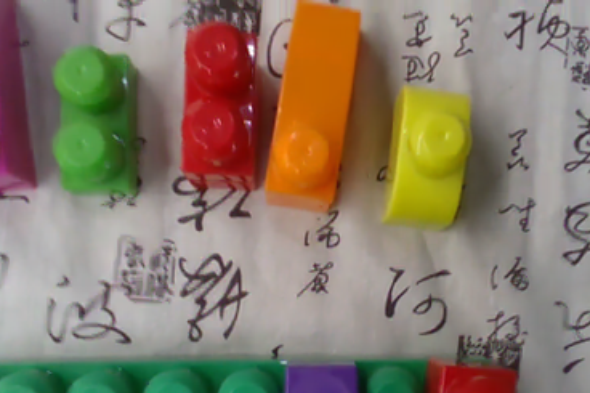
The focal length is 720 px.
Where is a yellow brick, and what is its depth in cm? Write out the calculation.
Location: (430, 146)
Opposite edges: (420, 226), (437, 92)
Size in pixels = sqrt((437 - 420)^2 + (226 - 92)^2) = 135 px
Real size ≈ 6.3 cm
Distance = focal length * real size / size in pixels = 720 * 6.3 / 135 = 33.6 cm
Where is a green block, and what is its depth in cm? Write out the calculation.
Location: (95, 145)
Opposite edges: (95, 48), (95, 191)
Size in pixels = 191 - 48 = 143 px
Real size ≈ 6.3 cm
Distance = focal length * real size / size in pixels = 720 * 6.3 / 143 = 31.7 cm
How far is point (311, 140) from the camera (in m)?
0.309
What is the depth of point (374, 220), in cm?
36.5
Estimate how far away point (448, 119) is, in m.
0.314
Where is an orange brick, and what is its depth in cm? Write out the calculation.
Location: (308, 137)
Opposite edges: (279, 101), (348, 112)
Size in pixels = sqrt((348 - 279)^2 + (112 - 101)^2) = 70 px
Real size ≈ 3.2 cm
Distance = focal length * real size / size in pixels = 720 * 3.2 / 70 = 32.9 cm
